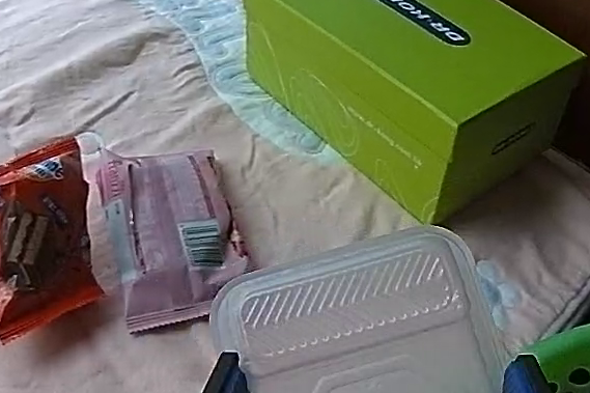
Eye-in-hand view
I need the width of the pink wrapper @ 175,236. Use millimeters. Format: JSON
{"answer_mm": 70}
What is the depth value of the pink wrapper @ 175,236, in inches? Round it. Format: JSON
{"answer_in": 13}
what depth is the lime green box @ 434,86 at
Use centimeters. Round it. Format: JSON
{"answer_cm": 36}
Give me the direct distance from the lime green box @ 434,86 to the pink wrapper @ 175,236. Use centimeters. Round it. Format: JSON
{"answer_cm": 17}
